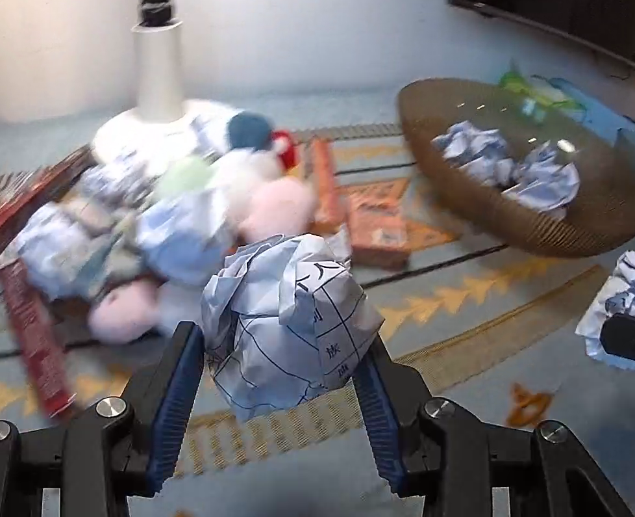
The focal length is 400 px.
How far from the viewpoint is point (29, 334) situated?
6.98 inches

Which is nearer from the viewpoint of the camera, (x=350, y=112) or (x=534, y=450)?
(x=534, y=450)

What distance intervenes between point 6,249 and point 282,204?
0.195 metres

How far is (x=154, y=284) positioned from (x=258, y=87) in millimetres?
347

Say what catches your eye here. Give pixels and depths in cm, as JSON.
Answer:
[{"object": "crumpled paper ball", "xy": [287, 322], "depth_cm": 9.0}, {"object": "patterned rug", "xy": [460, 315], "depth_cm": 25.7}, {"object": "white lamp stand", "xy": [158, 68], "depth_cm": 32.1}]

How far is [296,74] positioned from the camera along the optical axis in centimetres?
47.0

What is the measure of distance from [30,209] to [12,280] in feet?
0.215

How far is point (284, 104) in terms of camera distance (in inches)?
17.91

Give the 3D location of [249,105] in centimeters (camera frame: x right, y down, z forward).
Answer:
(-7.9, -18.1, 44.4)

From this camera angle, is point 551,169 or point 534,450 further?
point 551,169

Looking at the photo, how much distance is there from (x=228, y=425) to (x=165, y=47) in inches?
12.52

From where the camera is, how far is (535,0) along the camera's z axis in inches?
15.22

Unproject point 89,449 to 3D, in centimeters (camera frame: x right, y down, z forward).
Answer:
(-4.2, 3.7, 6.0)

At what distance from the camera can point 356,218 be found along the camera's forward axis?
28.5 centimetres

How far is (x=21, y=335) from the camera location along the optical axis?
0.578 feet

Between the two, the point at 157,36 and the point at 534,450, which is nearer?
the point at 534,450

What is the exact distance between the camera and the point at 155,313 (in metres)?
0.191

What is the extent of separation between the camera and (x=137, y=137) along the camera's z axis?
0.337m
